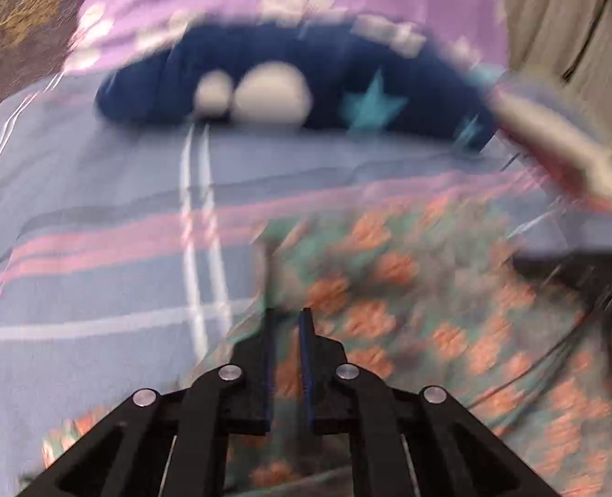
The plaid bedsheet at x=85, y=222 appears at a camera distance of 5.4 in.
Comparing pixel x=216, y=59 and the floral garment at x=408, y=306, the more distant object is pixel x=216, y=59.
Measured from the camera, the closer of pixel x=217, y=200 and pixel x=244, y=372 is pixel x=244, y=372.
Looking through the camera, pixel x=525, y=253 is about 6.7 in away.
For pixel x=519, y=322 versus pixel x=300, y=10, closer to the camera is pixel x=519, y=322.
